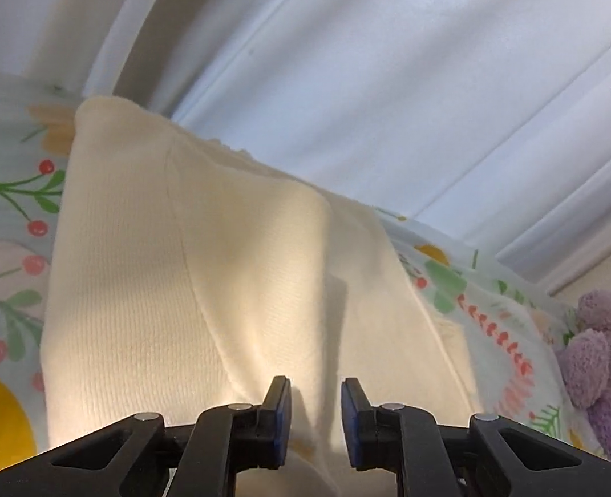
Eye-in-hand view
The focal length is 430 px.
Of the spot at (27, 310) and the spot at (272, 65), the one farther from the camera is the spot at (272, 65).
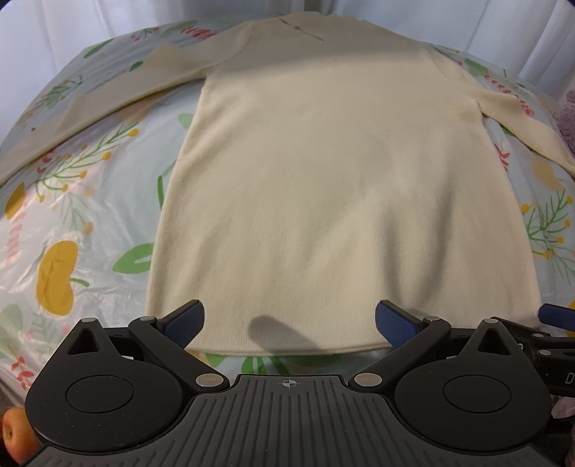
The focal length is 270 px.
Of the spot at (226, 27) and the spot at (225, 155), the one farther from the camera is the spot at (226, 27).
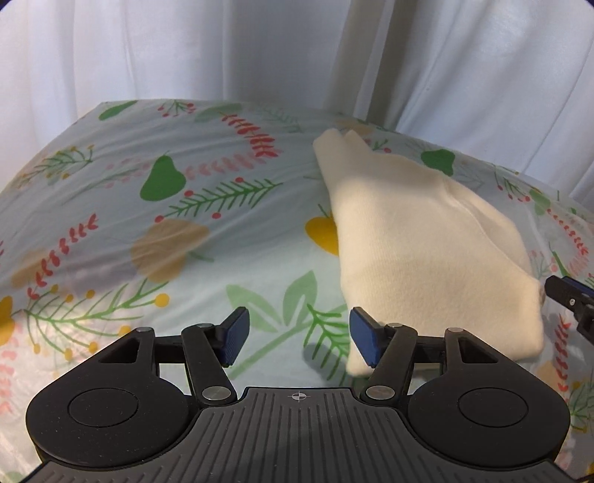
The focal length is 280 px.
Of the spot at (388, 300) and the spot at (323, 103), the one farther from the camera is the spot at (323, 103).
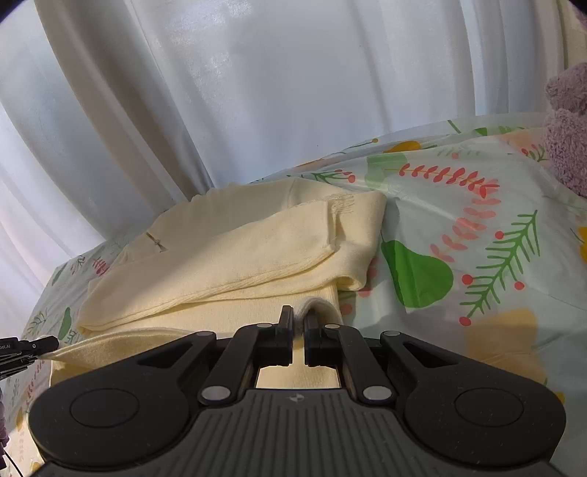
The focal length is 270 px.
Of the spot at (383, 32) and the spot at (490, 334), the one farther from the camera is the spot at (383, 32).
